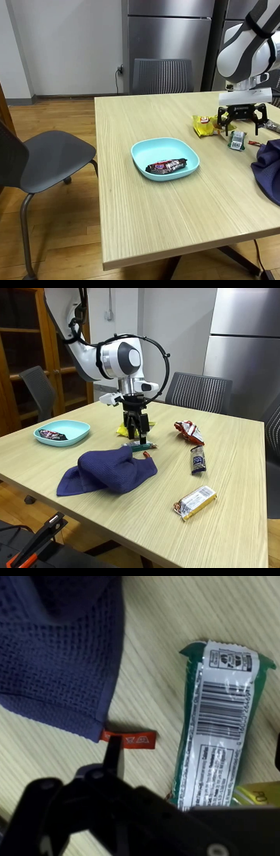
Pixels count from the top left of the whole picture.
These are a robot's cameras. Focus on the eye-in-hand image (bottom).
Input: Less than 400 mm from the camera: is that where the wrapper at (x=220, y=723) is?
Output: yes
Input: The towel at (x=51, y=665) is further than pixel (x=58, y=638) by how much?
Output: approximately 27 mm
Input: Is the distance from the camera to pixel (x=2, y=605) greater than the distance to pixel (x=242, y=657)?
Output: no
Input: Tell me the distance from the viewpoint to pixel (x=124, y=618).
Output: approximately 181 mm
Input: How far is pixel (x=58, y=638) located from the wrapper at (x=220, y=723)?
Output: approximately 105 mm
